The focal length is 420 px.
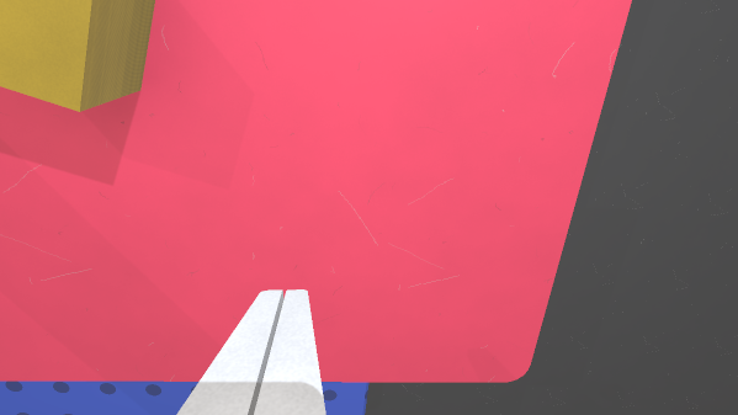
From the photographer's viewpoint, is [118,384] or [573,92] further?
[118,384]

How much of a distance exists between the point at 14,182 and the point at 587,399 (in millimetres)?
1670

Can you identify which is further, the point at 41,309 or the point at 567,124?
the point at 41,309

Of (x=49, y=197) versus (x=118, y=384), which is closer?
(x=49, y=197)

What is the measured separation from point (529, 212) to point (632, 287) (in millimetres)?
1241

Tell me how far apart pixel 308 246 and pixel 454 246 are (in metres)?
0.088

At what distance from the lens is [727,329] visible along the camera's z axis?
4.425ft

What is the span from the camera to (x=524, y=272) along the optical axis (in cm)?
26.7

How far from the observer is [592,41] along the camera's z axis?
0.695 feet

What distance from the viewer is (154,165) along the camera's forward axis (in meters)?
0.224

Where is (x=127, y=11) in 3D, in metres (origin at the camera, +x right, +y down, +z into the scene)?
(-0.099, -0.081, 0.170)

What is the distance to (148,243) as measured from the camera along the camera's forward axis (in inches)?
9.55

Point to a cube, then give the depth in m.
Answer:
(60, 38), 0.148 m

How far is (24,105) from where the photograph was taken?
20.7 centimetres

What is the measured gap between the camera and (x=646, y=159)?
109.2 centimetres

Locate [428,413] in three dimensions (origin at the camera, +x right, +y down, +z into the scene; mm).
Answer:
(198, 693, 1425)

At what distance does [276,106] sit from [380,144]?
0.190 ft

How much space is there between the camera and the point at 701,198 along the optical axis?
1149mm
